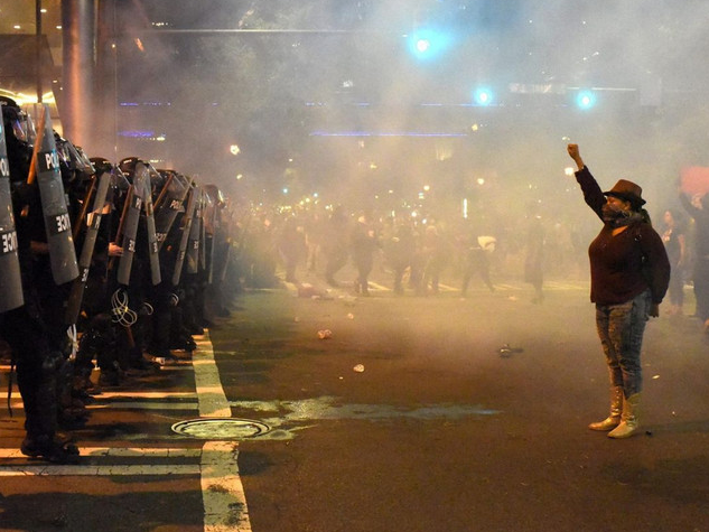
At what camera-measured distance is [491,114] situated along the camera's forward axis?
24684mm

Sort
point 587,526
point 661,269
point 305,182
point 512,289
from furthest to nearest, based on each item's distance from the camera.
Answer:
point 305,182 → point 512,289 → point 661,269 → point 587,526

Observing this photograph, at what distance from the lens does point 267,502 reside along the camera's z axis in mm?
4106

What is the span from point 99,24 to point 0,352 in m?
14.6

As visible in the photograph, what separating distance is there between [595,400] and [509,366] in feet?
5.20

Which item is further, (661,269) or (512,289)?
(512,289)

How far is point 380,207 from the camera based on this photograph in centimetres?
3013

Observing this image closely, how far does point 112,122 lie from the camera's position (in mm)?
18386

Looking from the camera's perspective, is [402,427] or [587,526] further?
[402,427]

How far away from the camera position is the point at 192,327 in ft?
32.4

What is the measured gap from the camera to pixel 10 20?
60.0ft

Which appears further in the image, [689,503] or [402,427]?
[402,427]

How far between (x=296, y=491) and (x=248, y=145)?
93.1 ft

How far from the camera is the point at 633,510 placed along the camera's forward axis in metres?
4.15

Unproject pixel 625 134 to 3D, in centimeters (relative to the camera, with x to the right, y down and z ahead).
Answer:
(611, -296, 2000)

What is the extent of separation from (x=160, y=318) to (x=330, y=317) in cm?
502

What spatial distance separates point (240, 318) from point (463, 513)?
916 cm

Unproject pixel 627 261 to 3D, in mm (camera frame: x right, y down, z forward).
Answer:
(1777, -29, 5776)

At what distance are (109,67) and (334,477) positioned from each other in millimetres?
15647

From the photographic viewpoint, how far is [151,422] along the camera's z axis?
5819 millimetres

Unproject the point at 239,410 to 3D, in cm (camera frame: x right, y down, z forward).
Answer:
(-83, 104, 630)

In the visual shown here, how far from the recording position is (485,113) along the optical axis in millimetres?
24240

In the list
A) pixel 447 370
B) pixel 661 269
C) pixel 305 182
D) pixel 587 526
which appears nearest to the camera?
pixel 587 526
